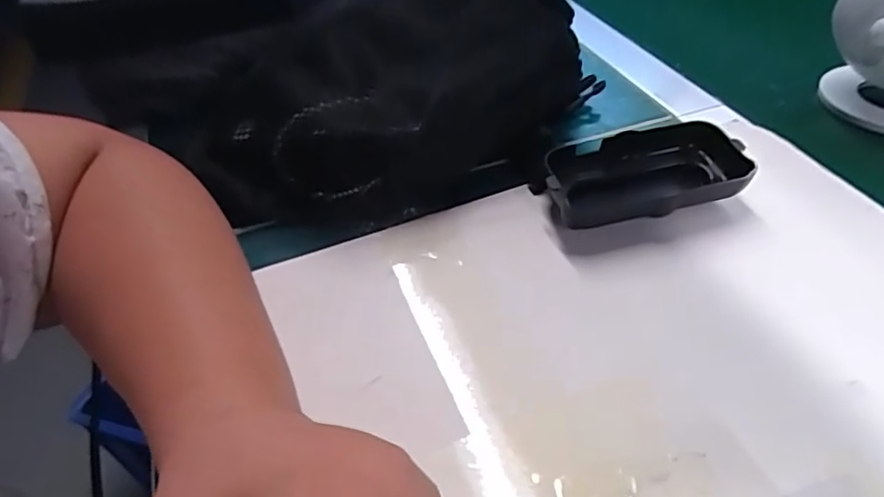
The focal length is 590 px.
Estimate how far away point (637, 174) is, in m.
0.321
